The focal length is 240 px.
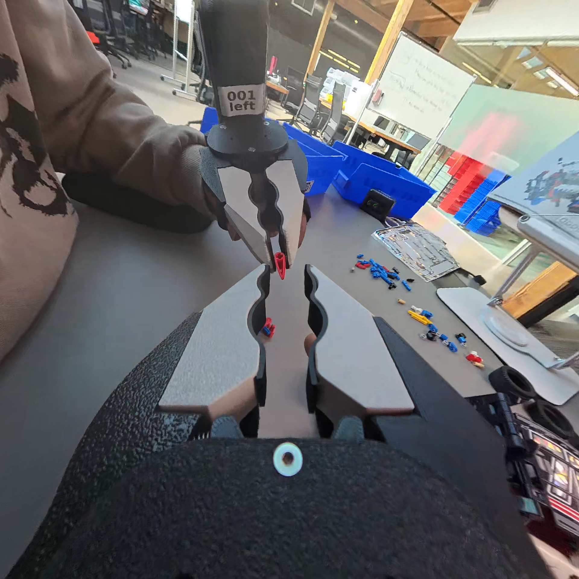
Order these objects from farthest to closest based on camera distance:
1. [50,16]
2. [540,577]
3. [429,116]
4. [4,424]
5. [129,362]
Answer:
[429,116], [50,16], [129,362], [4,424], [540,577]

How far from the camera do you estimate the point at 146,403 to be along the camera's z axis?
0.208 feet

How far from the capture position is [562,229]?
1.129 feet

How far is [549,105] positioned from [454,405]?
5.251 metres

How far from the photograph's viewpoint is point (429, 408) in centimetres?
6.3

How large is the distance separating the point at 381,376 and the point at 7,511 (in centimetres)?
19.4

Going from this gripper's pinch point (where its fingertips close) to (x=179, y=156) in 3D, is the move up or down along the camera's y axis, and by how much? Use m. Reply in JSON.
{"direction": "up", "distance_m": 0.144}

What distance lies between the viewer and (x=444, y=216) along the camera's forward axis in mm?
4572

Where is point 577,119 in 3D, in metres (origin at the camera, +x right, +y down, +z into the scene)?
(3.520, -2.072, 2.967)

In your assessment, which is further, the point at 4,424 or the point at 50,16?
the point at 50,16

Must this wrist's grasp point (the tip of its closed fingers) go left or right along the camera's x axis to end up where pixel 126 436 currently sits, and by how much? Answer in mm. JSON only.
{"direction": "left", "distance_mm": 38}

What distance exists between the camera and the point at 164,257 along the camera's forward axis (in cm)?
28.4

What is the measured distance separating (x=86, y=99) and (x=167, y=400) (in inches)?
14.81

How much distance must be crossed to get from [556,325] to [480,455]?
3.613 metres

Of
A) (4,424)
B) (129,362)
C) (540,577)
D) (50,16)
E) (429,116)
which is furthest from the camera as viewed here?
(429,116)

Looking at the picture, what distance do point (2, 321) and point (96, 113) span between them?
0.262 m

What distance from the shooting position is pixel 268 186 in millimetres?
206

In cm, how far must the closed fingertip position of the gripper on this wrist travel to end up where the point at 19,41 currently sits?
31.7

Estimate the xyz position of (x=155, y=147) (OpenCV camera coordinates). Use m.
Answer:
(-0.157, -0.167, 0.286)

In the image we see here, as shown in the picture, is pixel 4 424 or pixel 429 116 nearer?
pixel 4 424

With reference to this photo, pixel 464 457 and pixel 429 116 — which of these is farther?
pixel 429 116

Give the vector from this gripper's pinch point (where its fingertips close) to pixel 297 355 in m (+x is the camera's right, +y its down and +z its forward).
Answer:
(0.008, 0.082, 0.096)

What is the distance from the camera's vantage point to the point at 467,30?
14.063ft

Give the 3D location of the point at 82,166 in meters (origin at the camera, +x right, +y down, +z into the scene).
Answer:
(-0.265, -0.157, 0.311)

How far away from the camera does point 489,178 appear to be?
162.30 inches

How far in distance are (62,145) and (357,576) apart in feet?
1.404

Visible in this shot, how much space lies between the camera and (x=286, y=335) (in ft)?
0.862
